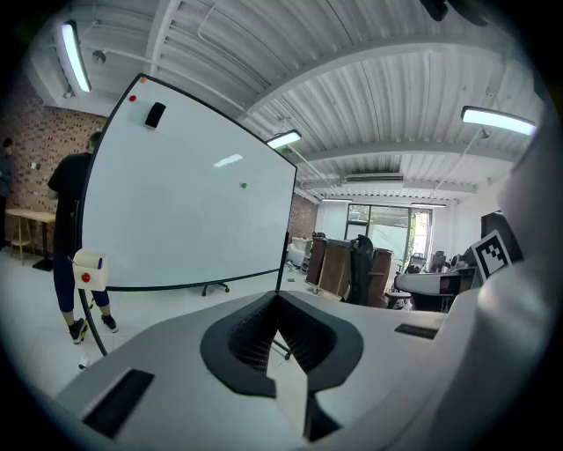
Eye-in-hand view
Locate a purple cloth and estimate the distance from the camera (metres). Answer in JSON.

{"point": null, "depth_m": null}

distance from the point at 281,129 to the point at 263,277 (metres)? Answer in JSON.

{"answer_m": 3.20}

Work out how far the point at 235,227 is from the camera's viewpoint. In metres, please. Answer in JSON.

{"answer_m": 0.74}

